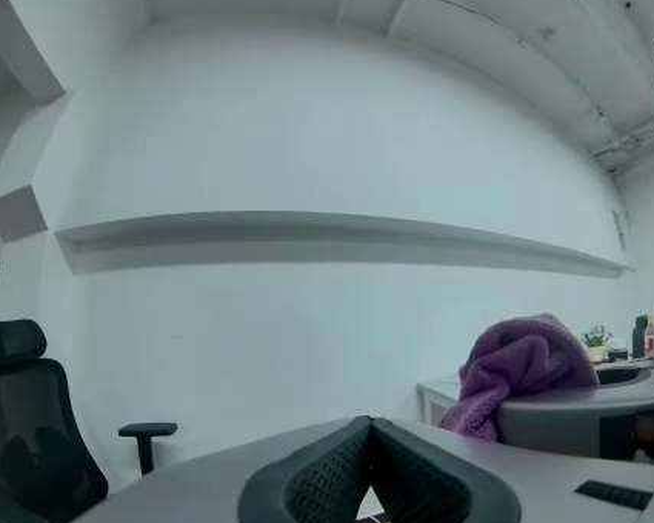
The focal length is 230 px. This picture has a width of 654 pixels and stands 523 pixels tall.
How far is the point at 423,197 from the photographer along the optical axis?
0.99 meters

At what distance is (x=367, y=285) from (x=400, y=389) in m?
0.51

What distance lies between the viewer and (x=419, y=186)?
1004 millimetres

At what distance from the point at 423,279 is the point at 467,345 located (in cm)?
43.0

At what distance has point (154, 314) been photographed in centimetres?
85.5

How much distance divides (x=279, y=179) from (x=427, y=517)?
0.99m

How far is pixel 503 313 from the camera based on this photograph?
3.545ft

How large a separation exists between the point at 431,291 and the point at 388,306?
245mm

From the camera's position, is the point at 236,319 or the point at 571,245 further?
the point at 571,245

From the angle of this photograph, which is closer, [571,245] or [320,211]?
[320,211]

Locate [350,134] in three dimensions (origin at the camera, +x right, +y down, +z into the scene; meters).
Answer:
(0.090, -0.584, 1.025)

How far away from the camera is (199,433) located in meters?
0.75

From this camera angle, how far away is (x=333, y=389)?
34.22 inches

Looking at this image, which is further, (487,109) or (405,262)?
(487,109)

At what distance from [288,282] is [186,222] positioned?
468 mm

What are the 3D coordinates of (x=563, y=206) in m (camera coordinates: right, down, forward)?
(1.772, -0.523, 1.246)

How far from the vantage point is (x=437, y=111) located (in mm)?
1178

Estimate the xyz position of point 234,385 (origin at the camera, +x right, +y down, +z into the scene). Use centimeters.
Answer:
(-38.6, 47.8, 82.8)

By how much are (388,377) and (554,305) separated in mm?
1422

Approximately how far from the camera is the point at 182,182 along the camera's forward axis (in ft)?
2.81

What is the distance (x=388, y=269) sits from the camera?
103.5cm
